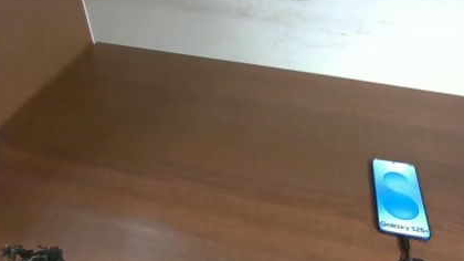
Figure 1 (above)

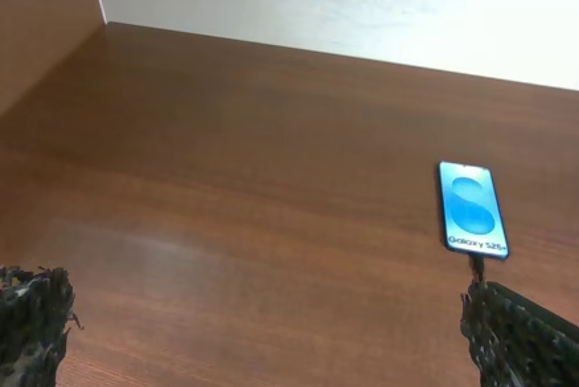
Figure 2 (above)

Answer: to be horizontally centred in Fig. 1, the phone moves left.
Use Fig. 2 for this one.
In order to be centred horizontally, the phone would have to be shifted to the left.
